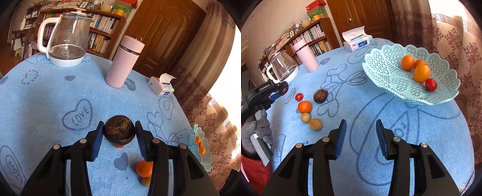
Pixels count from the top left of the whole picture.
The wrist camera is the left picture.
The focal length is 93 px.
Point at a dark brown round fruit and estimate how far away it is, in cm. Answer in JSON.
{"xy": [119, 133], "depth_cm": 10.3}
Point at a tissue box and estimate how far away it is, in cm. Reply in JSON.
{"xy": [161, 87], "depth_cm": 36.6}
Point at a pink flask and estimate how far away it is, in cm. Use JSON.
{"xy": [123, 63], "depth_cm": 24.2}
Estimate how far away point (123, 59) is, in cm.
23.5
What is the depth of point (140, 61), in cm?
115.4
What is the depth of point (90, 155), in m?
0.063
